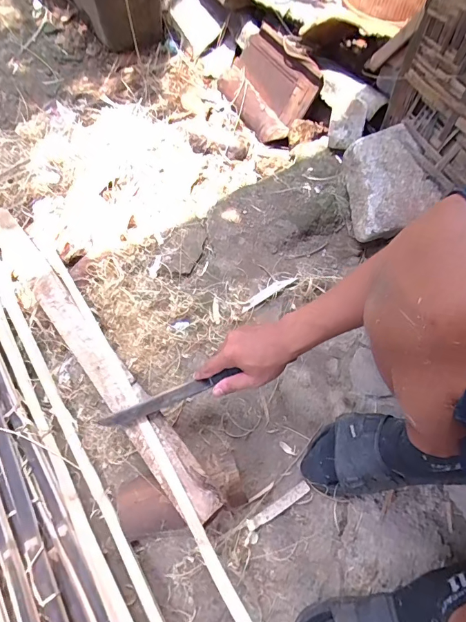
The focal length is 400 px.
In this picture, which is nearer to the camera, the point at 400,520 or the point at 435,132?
the point at 400,520

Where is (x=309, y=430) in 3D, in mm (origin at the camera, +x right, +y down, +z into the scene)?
(126, 196, 649)

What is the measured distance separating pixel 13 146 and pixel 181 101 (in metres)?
0.44

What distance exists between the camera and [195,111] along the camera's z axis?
104.0 centimetres

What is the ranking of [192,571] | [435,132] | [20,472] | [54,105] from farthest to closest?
[54,105]
[435,132]
[20,472]
[192,571]

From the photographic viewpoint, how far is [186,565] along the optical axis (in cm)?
56.5

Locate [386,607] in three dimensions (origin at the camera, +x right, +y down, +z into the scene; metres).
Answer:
(0.188, 0.363, 0.485)

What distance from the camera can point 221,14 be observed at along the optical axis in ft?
3.38

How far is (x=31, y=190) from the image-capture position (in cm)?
94.1

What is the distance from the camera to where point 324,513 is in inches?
23.19

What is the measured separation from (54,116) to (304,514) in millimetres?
1069

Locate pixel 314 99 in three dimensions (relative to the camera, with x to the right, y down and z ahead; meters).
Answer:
(0.191, -0.495, 0.922)

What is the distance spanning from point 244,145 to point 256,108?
0.392ft

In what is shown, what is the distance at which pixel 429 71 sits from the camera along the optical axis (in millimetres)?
698

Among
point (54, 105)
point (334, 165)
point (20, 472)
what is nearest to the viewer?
point (20, 472)

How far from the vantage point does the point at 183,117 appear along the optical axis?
103.1 cm

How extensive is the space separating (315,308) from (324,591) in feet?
1.29

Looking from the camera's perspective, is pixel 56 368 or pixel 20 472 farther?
pixel 56 368

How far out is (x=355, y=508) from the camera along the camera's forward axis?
1.959 ft

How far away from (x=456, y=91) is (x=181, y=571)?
0.88 meters

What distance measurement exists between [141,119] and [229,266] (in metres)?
0.52

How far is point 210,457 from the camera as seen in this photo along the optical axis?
594 millimetres

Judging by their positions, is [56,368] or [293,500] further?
[56,368]
